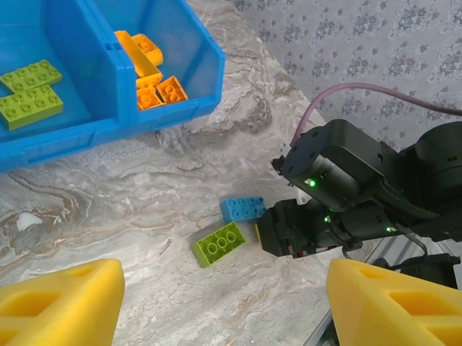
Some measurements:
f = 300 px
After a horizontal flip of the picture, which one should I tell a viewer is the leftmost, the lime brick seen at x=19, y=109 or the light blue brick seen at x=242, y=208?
the light blue brick
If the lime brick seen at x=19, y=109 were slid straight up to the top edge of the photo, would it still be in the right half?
no
